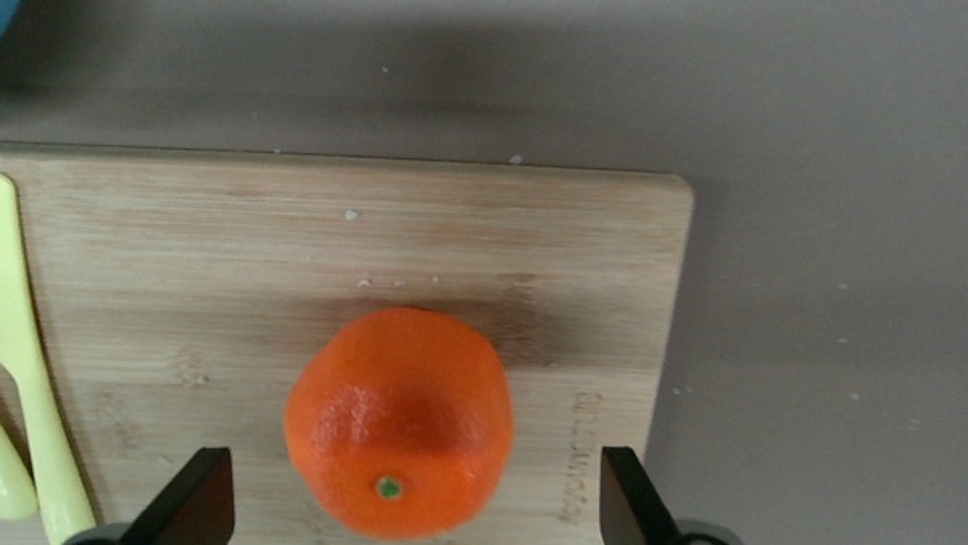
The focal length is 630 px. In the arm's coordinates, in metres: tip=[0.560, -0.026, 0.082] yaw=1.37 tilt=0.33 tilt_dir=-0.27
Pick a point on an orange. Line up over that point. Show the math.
Orange: at (397, 411)
Where the gripper would land: (422, 425)
Offset right in the picture ≈ -0.007 m
Offset up in the picture ≈ 0.003 m
Picture right, in the arm's axes = (cos(yaw), sin(yaw)) = (cos(1.37), sin(1.37)) = (0.199, 0.980)
Picture up, in the arm's axes = (-sin(yaw), cos(yaw)) = (-0.980, 0.199)
Move = offset right × picture right + offset up × picture up = -0.007 × (0.199, 0.980) + 0.003 × (-0.980, 0.199) = (-0.004, -0.006) m
Target = tip + move = (0.560, -0.026) + (-0.004, -0.006) = (0.556, -0.032) m
Distance to move = √((-0.004)² + (-0.006)²) = 0.007 m
Already lined up (within 0.02 m)? 0.007 < 0.02, so yes
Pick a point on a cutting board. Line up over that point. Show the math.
Cutting board: at (192, 274)
Where the gripper would land: (422, 425)
Offset right in the picture ≈ -0.085 m
Offset up in the picture ≈ 0.020 m
Picture right, in the arm's axes = (cos(yaw), sin(yaw)) = (cos(1.37), sin(1.37)) = (0.199, 0.980)
Picture up, in the arm's axes = (-sin(yaw), cos(yaw)) = (-0.980, 0.199)
Move = offset right × picture right + offset up × picture up = -0.085 × (0.199, 0.980) + 0.020 × (-0.980, 0.199) = (-0.037, -0.079) m
Target = tip + move = (0.560, -0.026) + (-0.037, -0.079) = (0.523, -0.105) m
Distance to move = √((-0.037)² + (-0.079)²) = 0.087 m
Already lined up (within 0.02 m)? 0.087 ≥ 0.02, so no
